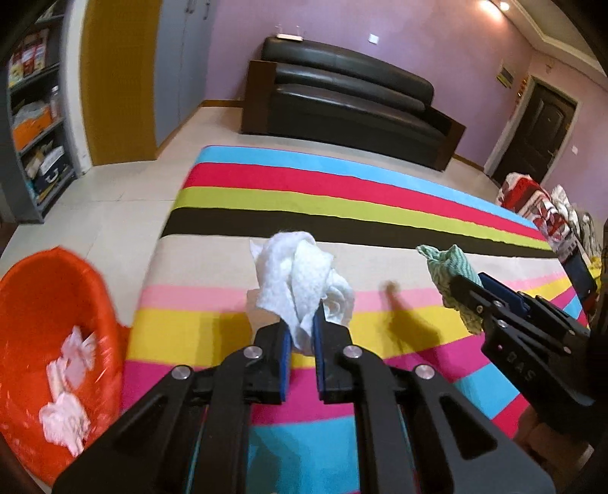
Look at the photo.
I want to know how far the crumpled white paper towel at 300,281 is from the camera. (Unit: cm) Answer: Its depth is about 10.1 centimeters.
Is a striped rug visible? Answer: yes
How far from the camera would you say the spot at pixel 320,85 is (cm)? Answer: Approximately 151.8 centimeters.
